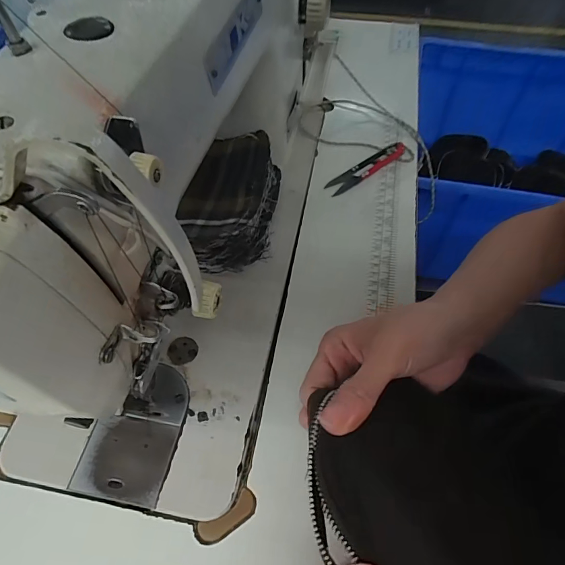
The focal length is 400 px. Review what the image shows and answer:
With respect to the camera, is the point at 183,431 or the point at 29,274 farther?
the point at 183,431

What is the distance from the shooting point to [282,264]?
378 millimetres

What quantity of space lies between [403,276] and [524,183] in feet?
1.636

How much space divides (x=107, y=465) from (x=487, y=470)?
11.18 inches

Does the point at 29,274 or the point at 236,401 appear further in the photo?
the point at 236,401

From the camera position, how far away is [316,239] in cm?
43.7

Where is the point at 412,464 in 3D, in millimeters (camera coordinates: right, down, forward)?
(107, 149, 329)

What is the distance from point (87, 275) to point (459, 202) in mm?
473

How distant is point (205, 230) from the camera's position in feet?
1.070

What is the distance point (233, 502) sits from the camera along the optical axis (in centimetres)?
27.2

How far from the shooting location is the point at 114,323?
6.67 inches

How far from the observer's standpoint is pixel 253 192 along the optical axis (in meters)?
0.338

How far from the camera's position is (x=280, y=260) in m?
0.380

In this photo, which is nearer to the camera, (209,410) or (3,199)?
(3,199)

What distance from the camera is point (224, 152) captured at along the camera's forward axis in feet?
1.217

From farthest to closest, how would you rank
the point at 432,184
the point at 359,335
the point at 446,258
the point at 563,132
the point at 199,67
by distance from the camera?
1. the point at 563,132
2. the point at 446,258
3. the point at 432,184
4. the point at 359,335
5. the point at 199,67

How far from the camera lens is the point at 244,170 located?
0.351 m

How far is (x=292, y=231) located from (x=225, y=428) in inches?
7.83

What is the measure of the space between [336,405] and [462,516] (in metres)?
0.182

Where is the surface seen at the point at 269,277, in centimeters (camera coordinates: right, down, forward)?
(-1.2, -0.5, 37.0)

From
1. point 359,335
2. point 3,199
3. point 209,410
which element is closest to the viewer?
point 3,199

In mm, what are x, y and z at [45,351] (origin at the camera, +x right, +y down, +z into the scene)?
(-80, 23, 136)

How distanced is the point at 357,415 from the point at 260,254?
20.7 centimetres
